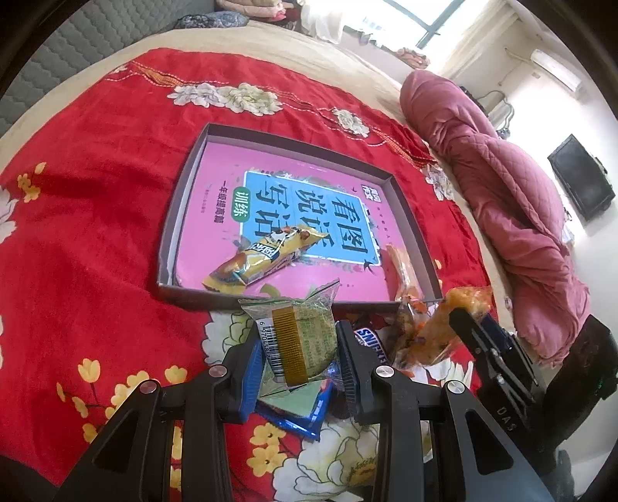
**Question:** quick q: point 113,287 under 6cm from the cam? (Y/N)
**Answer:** N

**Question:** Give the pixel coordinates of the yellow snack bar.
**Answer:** 262,254

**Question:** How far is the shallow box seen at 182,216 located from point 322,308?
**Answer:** 17.1cm

